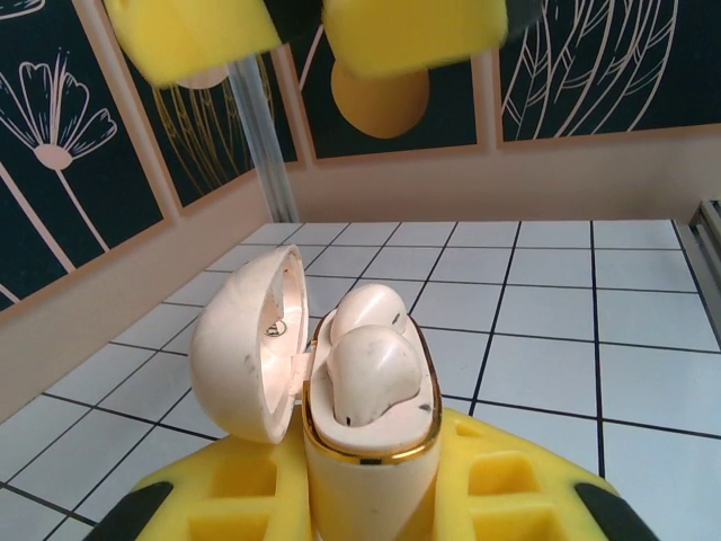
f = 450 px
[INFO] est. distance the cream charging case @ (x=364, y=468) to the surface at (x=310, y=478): 12 millimetres
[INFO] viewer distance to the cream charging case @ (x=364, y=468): 60 millimetres
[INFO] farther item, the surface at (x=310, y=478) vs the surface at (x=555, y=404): The surface at (x=555, y=404)
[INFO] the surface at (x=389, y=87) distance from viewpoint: 746 millimetres
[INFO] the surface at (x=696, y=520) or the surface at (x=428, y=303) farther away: The surface at (x=428, y=303)
